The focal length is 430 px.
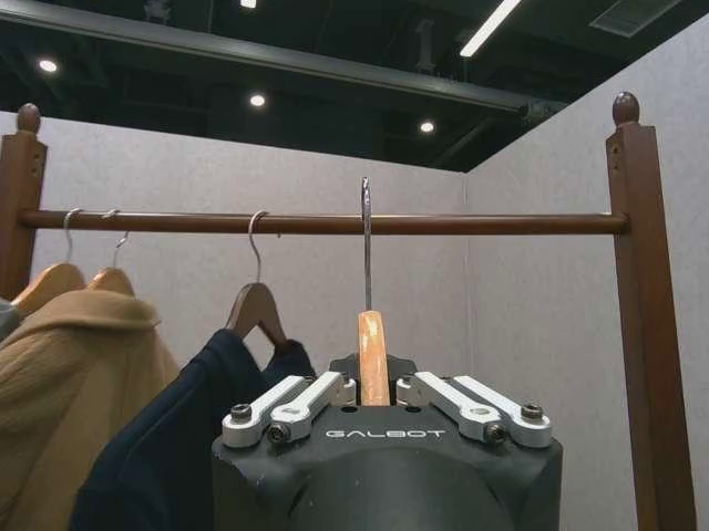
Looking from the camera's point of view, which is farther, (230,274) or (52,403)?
(230,274)

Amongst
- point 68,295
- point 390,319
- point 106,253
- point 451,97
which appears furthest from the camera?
point 451,97

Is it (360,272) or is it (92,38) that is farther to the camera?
(92,38)

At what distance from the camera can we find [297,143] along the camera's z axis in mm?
5262

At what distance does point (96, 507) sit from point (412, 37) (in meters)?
4.808

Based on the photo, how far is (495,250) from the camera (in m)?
2.169

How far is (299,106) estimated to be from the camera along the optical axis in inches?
213.71

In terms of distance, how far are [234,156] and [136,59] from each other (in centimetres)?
326.4

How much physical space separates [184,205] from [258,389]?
5.977 ft

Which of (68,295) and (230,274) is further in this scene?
(230,274)

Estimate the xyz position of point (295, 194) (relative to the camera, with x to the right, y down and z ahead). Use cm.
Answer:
(-28.3, -37.8, 222.6)

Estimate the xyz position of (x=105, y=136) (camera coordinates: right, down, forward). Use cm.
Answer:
(-114.0, -61.2, 200.4)

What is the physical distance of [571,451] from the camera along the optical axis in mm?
1600

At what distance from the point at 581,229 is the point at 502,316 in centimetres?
168.0

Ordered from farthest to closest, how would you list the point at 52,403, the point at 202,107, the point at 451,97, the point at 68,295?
the point at 202,107
the point at 451,97
the point at 68,295
the point at 52,403

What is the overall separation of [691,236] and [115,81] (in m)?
5.698

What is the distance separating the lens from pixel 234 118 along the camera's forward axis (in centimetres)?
519.4

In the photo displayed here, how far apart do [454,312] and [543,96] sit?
134.24 inches

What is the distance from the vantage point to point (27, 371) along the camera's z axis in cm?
36.4

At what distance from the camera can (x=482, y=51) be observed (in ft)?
13.990

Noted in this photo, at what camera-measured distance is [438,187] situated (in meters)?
2.445

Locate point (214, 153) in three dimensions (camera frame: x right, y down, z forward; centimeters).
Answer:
(-67.6, -57.0, 214.8)

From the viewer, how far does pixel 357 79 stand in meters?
3.774
